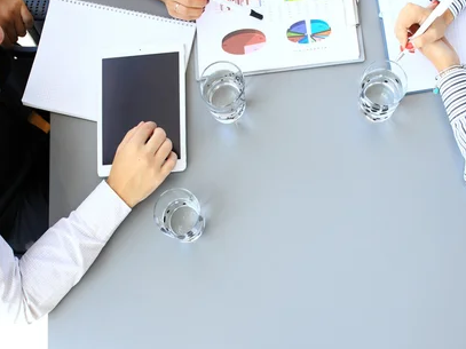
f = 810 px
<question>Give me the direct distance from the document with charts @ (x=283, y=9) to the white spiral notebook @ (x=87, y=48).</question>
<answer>About 0.37 m</answer>
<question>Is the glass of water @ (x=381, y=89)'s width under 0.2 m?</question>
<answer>Yes</answer>
